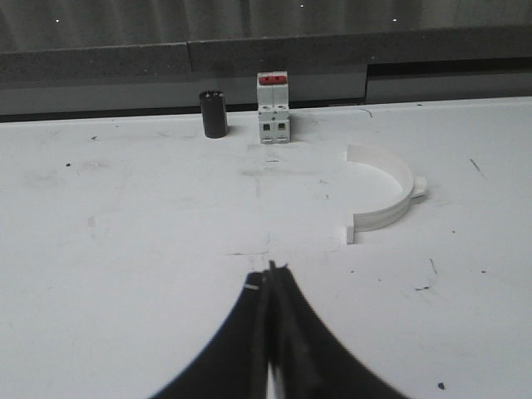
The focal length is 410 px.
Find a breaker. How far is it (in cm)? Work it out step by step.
Position in the image: (274, 120)
Opposite edges: (258, 107), (289, 106)
Apparent size = √((289 − 258)² + (107 − 106)²) = 31 px
Physical size ≈ 3.5 cm
Distance from the camera = focal length × physical size ÷ apparent size = 410 × 3.5 ÷ 31 = 46.3 cm
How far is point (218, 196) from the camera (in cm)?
40.9
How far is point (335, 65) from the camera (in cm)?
51.8
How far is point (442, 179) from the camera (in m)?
0.412
